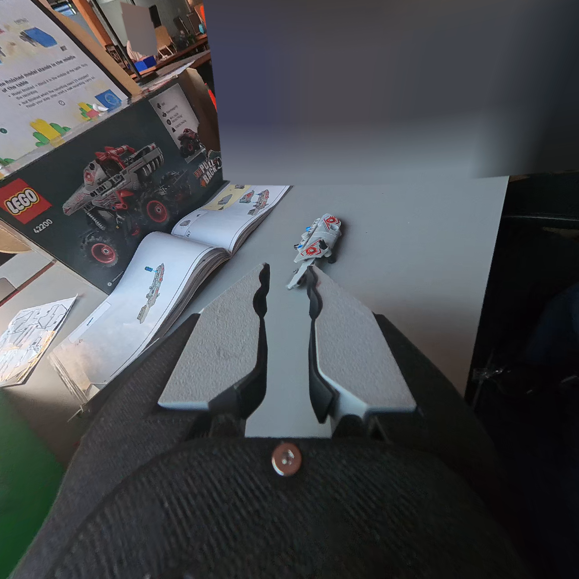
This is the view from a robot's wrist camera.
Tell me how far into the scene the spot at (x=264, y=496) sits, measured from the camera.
Roughly 1.8 in from the viewpoint.

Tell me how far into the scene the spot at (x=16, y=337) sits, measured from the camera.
Roughly 12.2 in from the viewpoint.

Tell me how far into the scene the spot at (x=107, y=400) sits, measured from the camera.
Roughly 7.9 in from the viewpoint.

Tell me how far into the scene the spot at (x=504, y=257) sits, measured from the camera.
Roughly 10.9 in from the viewpoint.

